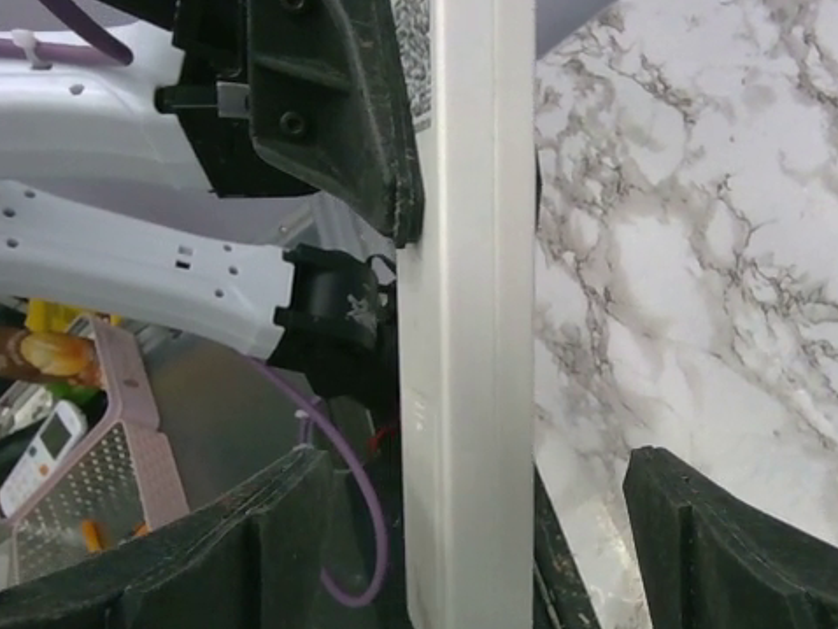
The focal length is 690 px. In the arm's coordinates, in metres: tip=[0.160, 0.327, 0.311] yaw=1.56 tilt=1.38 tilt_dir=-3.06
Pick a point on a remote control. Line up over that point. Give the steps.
Remote control: at (470, 335)
Spot straight below the gripper: (479, 462)
Gap right in the picture ≈ 0.014 m
Gap up in the picture ≈ 0.013 m
Picture right, in the arm's axes = (cos(yaw), sin(yaw)) = (cos(1.56), sin(1.56)) = (0.011, 1.000)
Picture up, in the arm's axes = (-sin(yaw), cos(yaw)) = (-1.000, 0.011)
Move = gap right * picture right + gap up * picture up = 0.014 * (0.011, 1.000) + 0.013 * (-1.000, 0.011) = (-0.013, 0.014) m
Target = tip + move = (0.160, 0.327) + (-0.013, 0.014) = (0.147, 0.341) m
Length of the move = sqrt((-0.013)^2 + 0.014^2) = 0.019 m
Lined up to begin with (within 0.02 m)? 0.019 < 0.02, so yes
